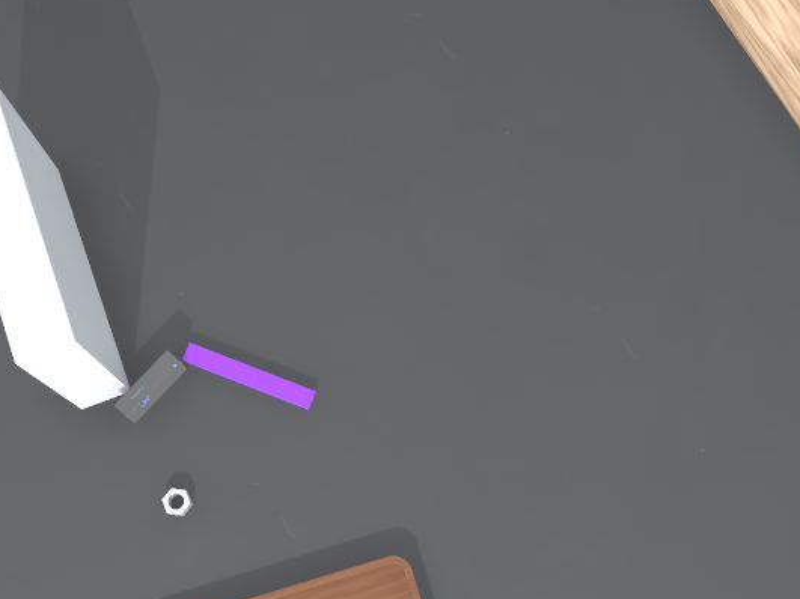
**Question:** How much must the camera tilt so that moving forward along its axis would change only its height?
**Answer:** 18°

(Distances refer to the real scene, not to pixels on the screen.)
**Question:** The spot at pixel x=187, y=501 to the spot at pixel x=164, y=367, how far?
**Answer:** 10.5 centimetres

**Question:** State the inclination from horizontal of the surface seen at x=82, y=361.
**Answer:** 90°

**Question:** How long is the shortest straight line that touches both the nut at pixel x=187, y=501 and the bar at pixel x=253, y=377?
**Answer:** 9.4 centimetres

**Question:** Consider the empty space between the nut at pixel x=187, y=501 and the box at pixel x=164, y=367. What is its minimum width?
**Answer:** 6.2 centimetres

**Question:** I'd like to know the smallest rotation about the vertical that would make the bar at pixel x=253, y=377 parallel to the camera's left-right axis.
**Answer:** 21°

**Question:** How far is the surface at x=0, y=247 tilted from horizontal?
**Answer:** 0°

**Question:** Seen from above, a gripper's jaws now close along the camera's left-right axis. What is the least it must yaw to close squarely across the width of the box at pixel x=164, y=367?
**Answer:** 37°

